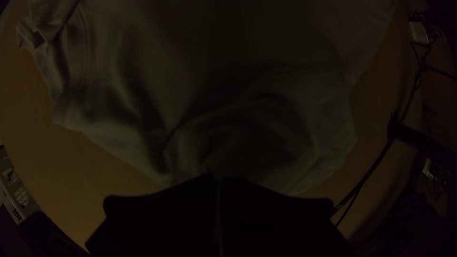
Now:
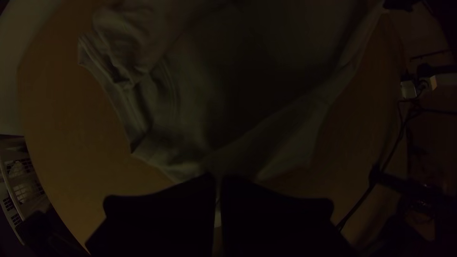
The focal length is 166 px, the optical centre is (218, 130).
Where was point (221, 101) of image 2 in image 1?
[142, 21]
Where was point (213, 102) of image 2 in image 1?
[130, 25]
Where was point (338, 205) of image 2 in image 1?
[351, 167]
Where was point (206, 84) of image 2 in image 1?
[122, 8]
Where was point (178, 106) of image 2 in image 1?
[91, 47]
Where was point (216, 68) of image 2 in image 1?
out of view
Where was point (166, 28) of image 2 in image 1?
out of view
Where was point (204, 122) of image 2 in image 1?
[121, 55]
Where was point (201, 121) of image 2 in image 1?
[117, 55]
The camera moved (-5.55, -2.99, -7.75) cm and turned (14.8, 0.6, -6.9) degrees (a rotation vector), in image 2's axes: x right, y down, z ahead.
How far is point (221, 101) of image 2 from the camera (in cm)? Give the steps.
In image 1: (142, 21)
Lens distortion: too large to triangulate
Depth by eye: about 19.4 cm
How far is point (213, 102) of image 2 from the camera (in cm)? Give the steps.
In image 1: (130, 25)
Lens distortion: too large to triangulate
Depth by eye: about 19.3 cm
